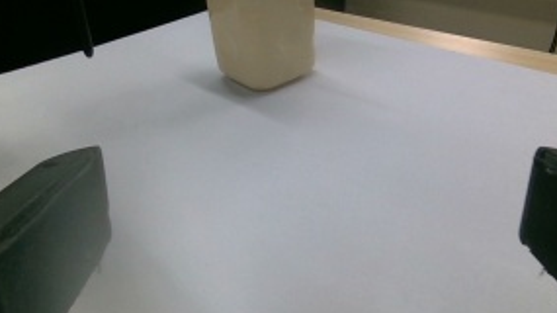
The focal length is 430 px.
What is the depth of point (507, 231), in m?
0.236
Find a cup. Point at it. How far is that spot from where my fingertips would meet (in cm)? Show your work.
Where the fingertips would meet: at (308, 157), depth: about 11.2 cm
Cup: at (258, 20), depth: about 37.0 cm
Ahead = object depth - fingertip depth = 37.0 - 11.2 = 25.8 cm
Right of the fingertips: about -2.3 cm
Down from the fingertips: about -10.4 cm
Total distance = sqrt(ahead^2 + right^2 + down^2) = sqrt(25.8^2 + (-2.3)^2 + (-10.4)^2) = 27.9 cm
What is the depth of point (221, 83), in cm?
43.9
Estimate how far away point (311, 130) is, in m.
0.346
